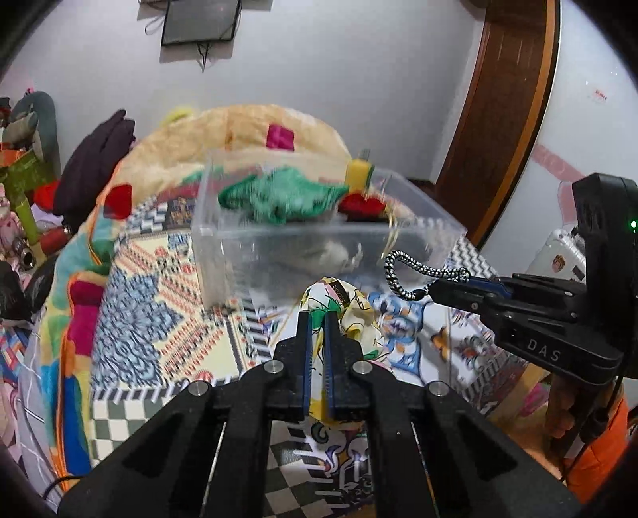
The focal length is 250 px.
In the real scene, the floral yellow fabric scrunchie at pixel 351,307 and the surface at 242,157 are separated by 528 millimetres, point to point.
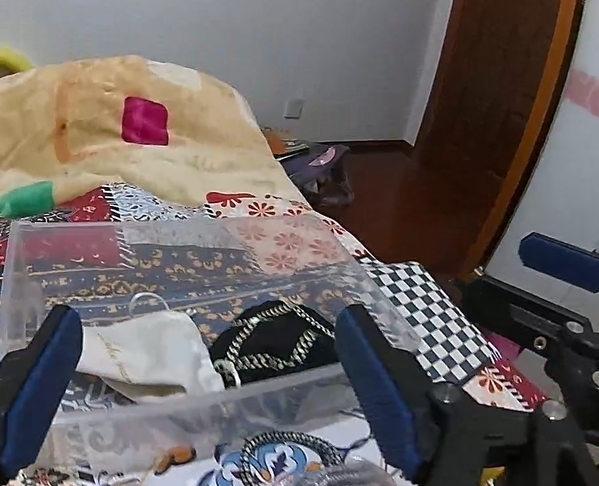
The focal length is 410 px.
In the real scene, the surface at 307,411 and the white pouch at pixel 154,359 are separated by 106 millimetres, point to point.
